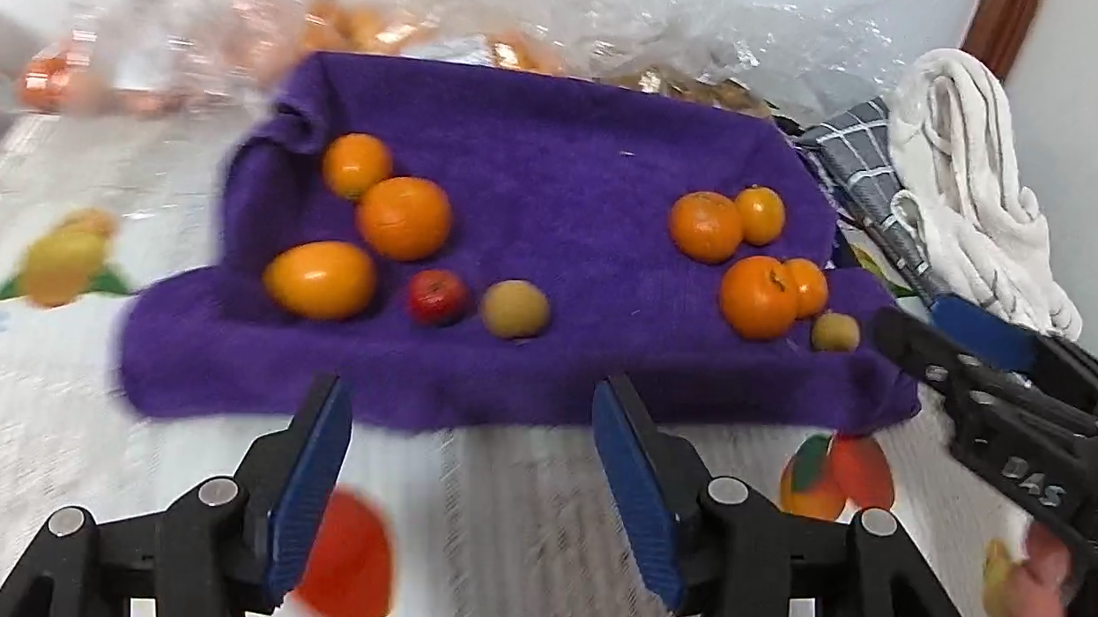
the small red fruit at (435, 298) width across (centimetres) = 2.7
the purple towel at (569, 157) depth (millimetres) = 327
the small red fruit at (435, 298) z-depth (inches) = 8.5
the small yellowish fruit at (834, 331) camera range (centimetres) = 23.2
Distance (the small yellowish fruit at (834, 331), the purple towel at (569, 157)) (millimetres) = 186
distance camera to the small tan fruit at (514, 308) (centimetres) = 21.7
